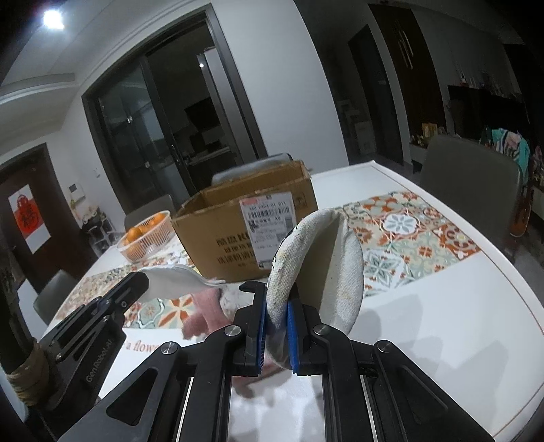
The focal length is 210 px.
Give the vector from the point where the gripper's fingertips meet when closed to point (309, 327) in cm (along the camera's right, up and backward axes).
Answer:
(1.3, -0.2, 4.9)

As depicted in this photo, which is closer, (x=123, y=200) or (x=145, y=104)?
(x=145, y=104)

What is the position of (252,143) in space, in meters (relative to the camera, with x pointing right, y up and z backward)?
(-0.178, 0.701, -1.511)

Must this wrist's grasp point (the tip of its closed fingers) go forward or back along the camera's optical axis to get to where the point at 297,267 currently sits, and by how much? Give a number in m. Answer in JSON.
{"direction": "back", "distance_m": 0.022}

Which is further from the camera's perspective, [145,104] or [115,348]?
[145,104]

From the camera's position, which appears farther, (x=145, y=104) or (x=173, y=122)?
(x=173, y=122)

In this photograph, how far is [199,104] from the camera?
2.986 metres

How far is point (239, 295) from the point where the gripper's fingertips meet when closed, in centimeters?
17.2

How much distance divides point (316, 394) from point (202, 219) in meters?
0.280

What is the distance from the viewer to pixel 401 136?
7.218 ft

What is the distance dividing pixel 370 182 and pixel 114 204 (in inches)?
89.83

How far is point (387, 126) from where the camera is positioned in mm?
2508

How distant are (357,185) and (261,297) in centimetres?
55.8

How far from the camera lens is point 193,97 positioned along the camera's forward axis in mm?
2898

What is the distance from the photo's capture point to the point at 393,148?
258.5 cm

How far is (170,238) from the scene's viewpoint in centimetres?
68.9

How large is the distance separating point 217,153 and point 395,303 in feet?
11.753

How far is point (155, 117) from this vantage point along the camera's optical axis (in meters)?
1.403

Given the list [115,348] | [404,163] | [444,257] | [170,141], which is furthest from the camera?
[404,163]

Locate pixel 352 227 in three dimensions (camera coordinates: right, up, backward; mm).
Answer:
(159, 14, -411)

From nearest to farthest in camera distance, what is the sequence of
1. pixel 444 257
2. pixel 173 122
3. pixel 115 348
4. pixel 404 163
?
pixel 115 348 < pixel 444 257 < pixel 404 163 < pixel 173 122

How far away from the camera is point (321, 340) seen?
7.1 centimetres

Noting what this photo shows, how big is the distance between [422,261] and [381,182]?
348mm

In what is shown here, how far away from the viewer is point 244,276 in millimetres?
363

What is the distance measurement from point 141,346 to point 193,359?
0.354m

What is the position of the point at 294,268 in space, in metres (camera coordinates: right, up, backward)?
(0.010, -0.018, -0.106)

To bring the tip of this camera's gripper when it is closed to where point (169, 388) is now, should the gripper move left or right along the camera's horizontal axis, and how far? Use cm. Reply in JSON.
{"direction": "left", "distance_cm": 3.5}
